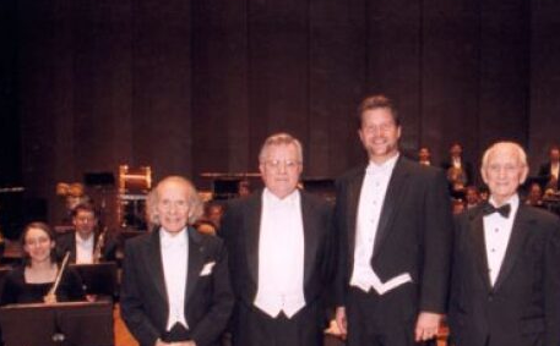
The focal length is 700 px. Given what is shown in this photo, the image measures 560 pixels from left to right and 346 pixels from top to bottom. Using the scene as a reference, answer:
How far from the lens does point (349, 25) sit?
14.2 meters

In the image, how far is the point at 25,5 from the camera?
14722mm

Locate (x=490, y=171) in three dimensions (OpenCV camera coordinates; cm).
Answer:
(92, 0, 301)

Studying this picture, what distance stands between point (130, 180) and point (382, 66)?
551 cm

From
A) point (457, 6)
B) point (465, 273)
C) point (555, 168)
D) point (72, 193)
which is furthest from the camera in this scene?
point (457, 6)

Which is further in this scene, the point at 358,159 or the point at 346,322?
the point at 358,159

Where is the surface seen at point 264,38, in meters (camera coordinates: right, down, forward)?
(-0.30, -2.68, 14.36)

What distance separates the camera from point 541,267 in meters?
2.93

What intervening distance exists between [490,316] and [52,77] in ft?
43.8

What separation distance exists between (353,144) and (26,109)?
6771mm

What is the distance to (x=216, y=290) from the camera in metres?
3.16

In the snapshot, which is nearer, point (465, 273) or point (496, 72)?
point (465, 273)

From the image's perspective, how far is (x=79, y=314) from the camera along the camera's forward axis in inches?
137

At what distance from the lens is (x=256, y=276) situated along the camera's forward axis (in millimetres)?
3206

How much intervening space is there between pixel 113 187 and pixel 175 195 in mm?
10689

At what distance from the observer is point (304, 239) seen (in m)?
3.18

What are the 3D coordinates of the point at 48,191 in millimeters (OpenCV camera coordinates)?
(-4820, 406, 14920)

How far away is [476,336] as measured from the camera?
2.97m

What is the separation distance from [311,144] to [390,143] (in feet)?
36.6

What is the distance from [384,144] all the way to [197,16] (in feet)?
38.8

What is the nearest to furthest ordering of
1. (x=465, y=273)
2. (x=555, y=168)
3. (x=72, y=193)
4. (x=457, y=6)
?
(x=465, y=273), (x=72, y=193), (x=555, y=168), (x=457, y=6)

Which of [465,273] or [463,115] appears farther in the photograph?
[463,115]

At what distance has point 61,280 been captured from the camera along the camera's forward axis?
14.9 feet
